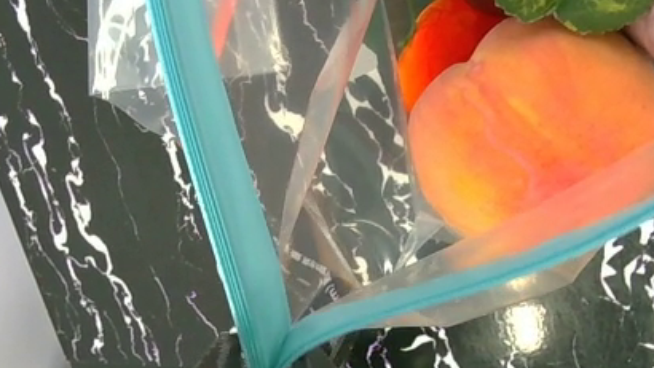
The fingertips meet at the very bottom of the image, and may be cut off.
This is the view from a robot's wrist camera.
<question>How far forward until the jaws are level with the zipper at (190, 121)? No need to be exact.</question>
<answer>2 centimeters</answer>
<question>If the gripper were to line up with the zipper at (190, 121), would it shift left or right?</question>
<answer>left</answer>
